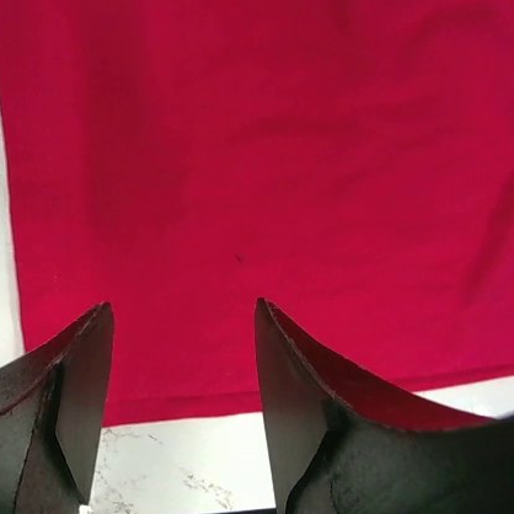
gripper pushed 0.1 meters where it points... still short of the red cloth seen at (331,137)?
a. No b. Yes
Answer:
a
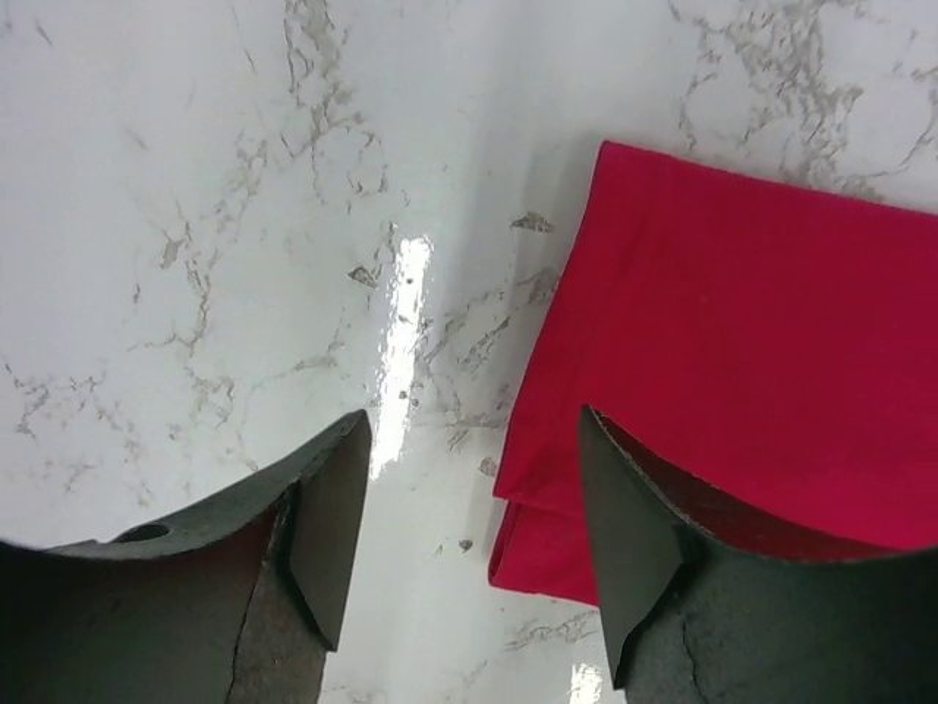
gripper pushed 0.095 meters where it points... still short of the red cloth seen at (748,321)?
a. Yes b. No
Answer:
b
